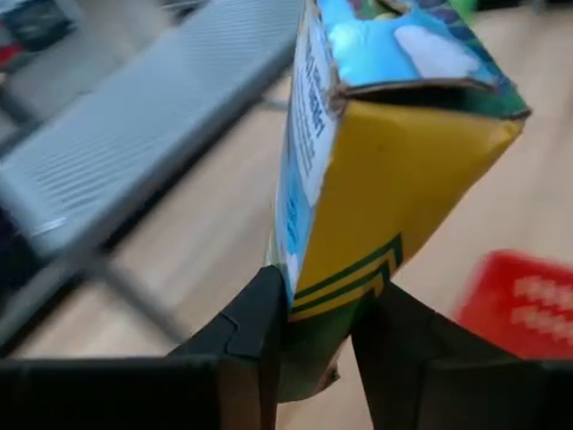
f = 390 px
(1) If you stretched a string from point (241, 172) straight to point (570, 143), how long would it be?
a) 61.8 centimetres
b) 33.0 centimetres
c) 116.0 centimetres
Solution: b) 33.0 centimetres
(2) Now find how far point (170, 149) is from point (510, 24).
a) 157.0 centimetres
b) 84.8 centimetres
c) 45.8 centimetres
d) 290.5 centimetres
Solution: c) 45.8 centimetres
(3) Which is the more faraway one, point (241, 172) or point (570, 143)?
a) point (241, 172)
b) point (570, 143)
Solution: a) point (241, 172)
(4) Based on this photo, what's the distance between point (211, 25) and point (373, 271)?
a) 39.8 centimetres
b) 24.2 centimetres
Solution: a) 39.8 centimetres
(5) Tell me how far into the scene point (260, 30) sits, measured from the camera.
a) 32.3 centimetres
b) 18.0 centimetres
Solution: a) 32.3 centimetres
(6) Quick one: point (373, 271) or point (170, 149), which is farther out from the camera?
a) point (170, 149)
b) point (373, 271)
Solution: a) point (170, 149)
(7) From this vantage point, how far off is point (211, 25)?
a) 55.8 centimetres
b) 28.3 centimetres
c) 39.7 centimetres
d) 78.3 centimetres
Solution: c) 39.7 centimetres
